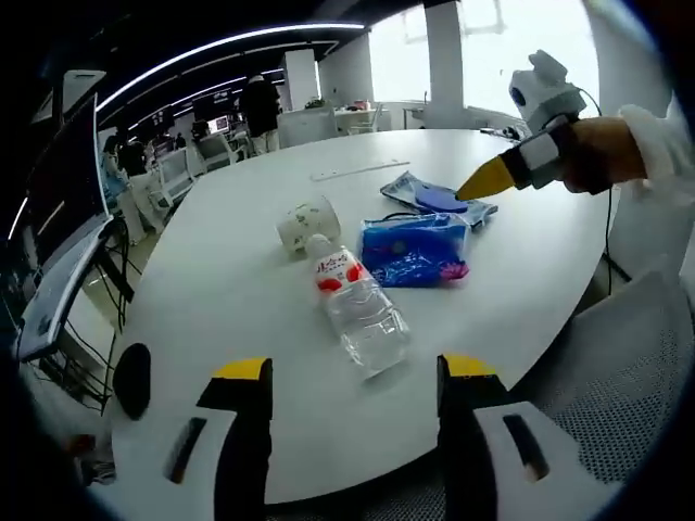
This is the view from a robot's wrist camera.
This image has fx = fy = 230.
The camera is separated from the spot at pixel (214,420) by 53 mm.
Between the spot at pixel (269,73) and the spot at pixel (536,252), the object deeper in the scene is the spot at pixel (269,73).
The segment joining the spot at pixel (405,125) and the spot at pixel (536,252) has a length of 3455 mm.
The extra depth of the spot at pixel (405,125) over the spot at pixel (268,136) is 682 mm.
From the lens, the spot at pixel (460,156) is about 699 mm away.
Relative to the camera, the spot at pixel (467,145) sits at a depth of 851 mm.
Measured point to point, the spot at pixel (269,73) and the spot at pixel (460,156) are 6243 mm apart.
